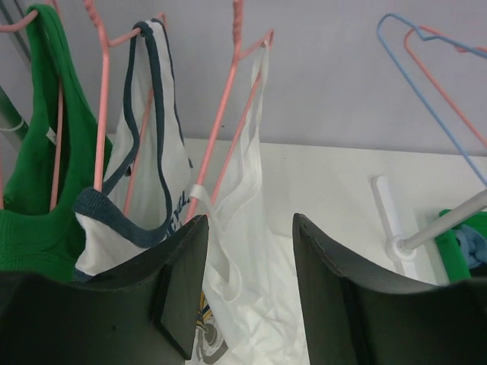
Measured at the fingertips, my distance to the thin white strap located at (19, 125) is 0.25 m.
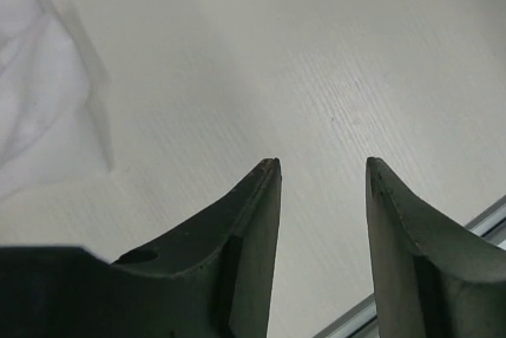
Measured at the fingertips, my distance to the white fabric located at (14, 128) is 0.19 m.
